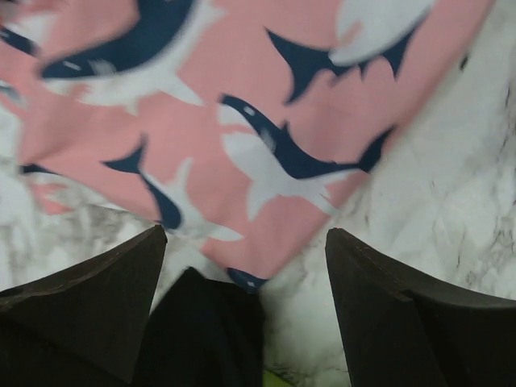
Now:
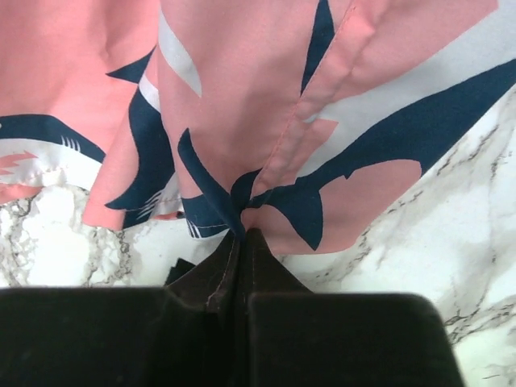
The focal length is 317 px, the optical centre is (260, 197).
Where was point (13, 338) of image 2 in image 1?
on the gripper
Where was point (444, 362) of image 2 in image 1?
on the gripper
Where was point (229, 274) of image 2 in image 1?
on the gripper
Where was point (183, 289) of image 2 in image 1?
on the gripper
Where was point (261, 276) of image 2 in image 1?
on the gripper
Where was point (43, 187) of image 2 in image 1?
[123, 224]
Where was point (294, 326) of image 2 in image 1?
on the gripper
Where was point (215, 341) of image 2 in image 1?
on the gripper
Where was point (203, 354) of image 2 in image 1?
on the gripper
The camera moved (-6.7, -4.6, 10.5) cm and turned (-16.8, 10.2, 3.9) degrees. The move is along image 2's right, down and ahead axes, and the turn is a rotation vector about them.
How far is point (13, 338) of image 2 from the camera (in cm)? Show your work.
Same point in image 1: it moves with the camera, so can't triangulate
Estimated depth ≈ 3.1 cm
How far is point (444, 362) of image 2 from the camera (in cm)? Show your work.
Same point in image 1: it moves with the camera, so can't triangulate
Estimated depth ≈ 3.0 cm
